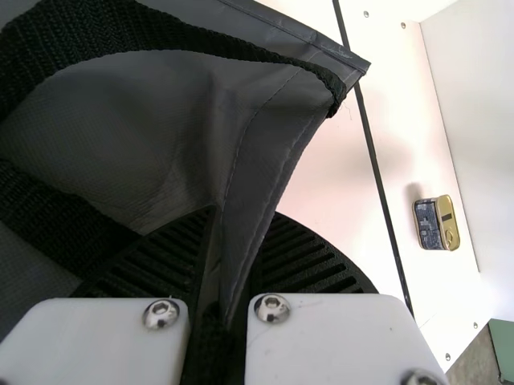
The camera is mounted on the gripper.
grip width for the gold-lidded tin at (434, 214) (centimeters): 7.0
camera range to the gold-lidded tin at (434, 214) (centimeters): 55.0
